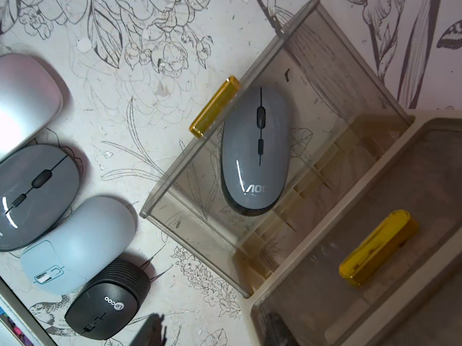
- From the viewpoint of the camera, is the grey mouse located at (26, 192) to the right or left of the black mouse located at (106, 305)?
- Left.
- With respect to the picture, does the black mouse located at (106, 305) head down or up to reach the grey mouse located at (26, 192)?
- Up.
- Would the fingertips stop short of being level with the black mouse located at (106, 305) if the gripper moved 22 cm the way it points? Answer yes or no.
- No.
